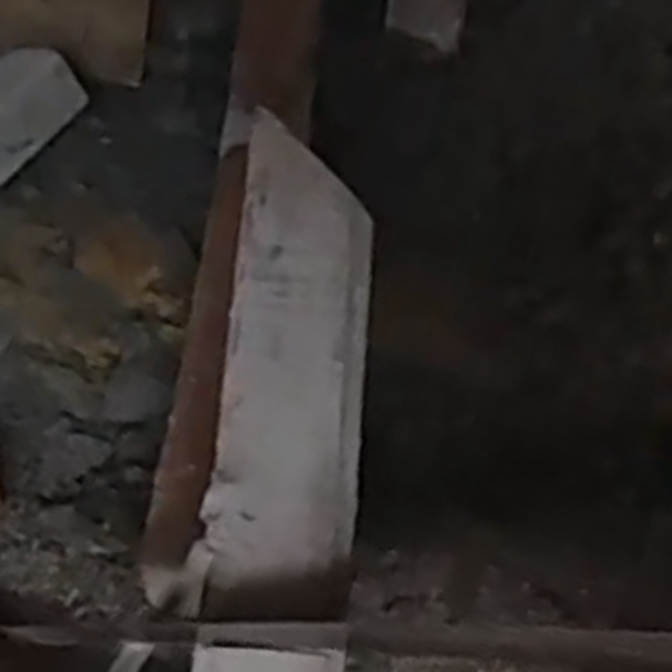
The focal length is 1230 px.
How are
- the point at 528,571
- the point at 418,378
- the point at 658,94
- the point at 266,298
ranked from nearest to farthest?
the point at 266,298
the point at 528,571
the point at 418,378
the point at 658,94

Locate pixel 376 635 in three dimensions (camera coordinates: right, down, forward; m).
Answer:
(0.021, 0.155, 0.634)

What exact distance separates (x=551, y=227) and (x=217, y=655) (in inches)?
16.07

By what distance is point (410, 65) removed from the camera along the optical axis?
0.86 metres

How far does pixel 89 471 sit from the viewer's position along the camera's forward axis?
71.7 centimetres

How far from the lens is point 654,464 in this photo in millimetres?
697

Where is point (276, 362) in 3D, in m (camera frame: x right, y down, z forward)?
(-0.026, 0.012, 0.540)

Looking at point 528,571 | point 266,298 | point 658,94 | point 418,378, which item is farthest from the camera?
point 658,94

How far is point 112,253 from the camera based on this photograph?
2.501ft

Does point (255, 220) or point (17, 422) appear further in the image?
point (17, 422)

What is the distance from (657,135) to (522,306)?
0.19 m

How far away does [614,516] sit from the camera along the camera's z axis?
671 mm

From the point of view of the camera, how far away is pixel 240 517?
515 mm

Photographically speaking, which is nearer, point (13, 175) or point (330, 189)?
point (330, 189)

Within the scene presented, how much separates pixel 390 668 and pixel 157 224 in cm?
32.2

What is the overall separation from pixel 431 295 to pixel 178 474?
211 mm

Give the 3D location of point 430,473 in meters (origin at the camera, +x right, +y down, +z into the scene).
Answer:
(0.052, 0.076, 0.679)

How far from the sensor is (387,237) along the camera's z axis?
77.0 cm

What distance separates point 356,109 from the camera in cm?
82.4

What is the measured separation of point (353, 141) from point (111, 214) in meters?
0.16

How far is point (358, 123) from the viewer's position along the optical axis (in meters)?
0.82

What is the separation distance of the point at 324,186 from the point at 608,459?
9.59 inches
